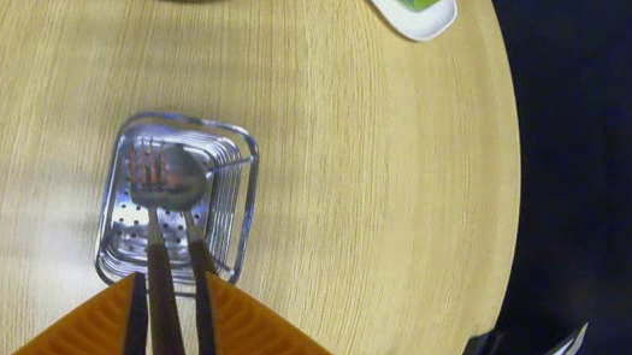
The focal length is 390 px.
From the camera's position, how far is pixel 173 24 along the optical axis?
0.917 feet

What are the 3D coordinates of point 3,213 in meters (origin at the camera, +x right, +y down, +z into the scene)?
(-0.222, 0.040, 0.222)

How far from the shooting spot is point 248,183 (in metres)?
0.297

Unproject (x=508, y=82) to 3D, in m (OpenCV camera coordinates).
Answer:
(0.255, -0.118, 0.447)

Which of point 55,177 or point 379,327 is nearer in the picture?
point 55,177

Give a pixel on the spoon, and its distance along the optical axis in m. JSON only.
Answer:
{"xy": [181, 179], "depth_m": 0.267}

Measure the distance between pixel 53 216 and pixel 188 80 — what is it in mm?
159

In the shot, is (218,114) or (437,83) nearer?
(218,114)

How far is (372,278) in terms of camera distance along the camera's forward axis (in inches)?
13.48

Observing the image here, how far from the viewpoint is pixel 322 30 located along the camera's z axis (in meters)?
0.335

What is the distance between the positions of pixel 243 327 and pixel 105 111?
224 millimetres

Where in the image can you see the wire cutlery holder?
(240, 202)

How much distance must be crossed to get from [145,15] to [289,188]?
0.654 ft

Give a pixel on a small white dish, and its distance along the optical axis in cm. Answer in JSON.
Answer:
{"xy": [426, 23], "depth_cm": 38.6}

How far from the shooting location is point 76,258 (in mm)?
245

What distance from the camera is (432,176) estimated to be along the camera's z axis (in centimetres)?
37.5

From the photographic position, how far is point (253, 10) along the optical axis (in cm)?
30.9

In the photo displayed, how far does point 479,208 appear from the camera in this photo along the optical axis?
1.322 ft

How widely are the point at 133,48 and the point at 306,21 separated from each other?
0.157 m
